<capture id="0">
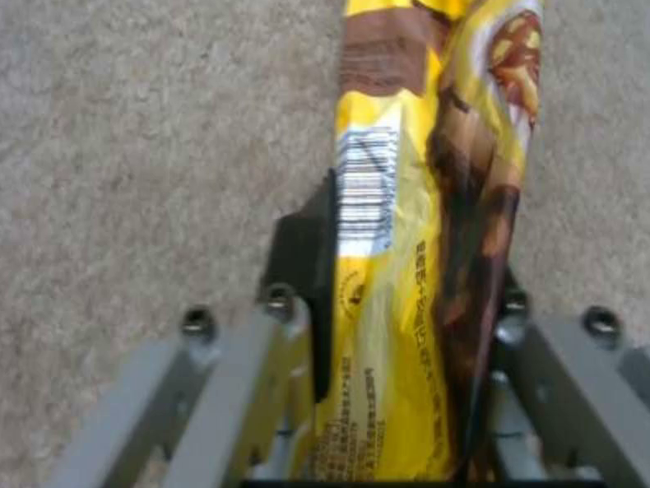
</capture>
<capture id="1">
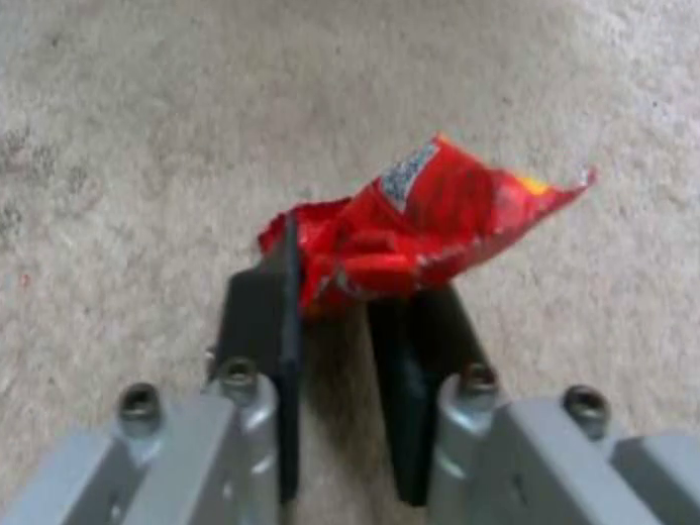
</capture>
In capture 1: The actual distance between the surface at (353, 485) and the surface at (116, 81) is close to 122 mm.
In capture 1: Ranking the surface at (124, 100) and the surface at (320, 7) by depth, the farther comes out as the surface at (320, 7).
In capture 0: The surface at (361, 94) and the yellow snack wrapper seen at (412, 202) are 30 mm apart.
